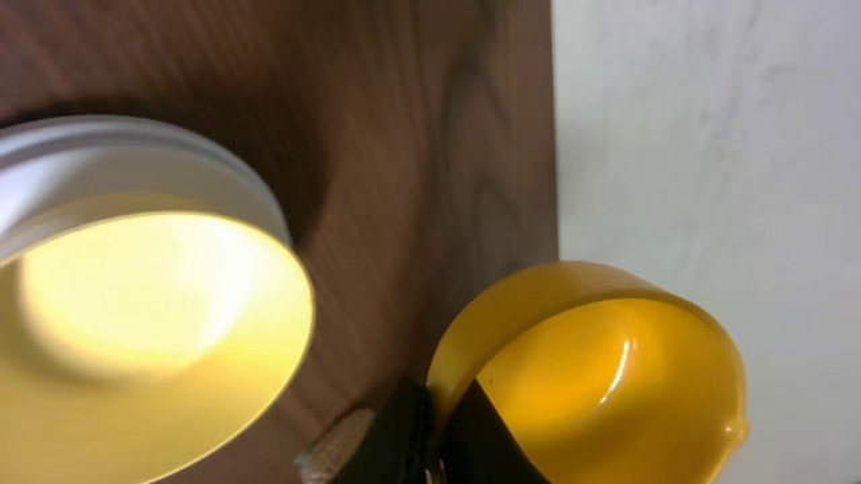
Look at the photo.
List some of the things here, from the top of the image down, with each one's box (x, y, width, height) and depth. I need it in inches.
yellow bowl: [0, 117, 313, 367], 7.4 in
yellow bowl: [428, 262, 320, 222], 4.7 in
light brown object: [296, 409, 79, 75], 14.4 in

